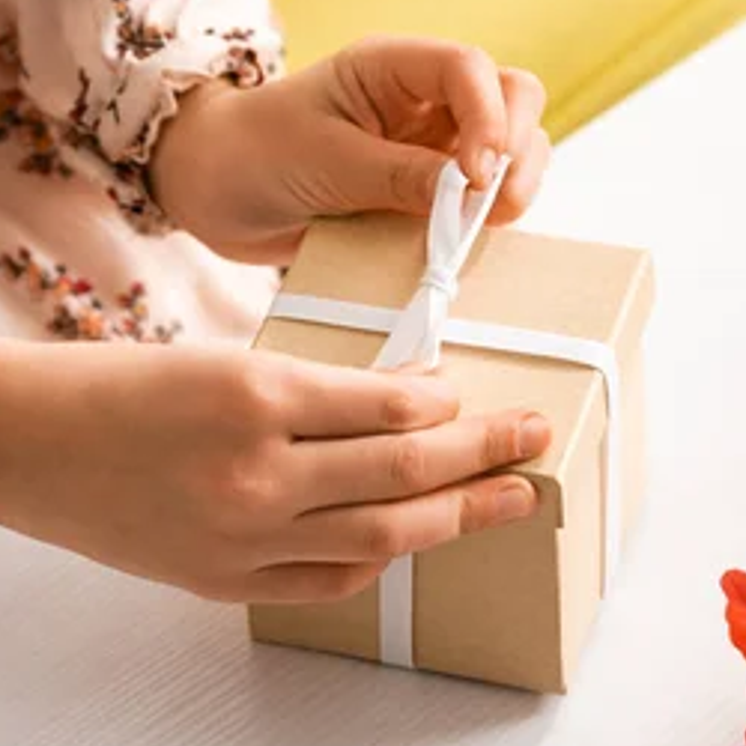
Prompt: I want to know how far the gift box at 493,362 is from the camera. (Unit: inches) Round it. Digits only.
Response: 46

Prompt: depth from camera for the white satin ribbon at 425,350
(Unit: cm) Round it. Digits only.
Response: 117

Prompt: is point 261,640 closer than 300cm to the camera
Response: yes

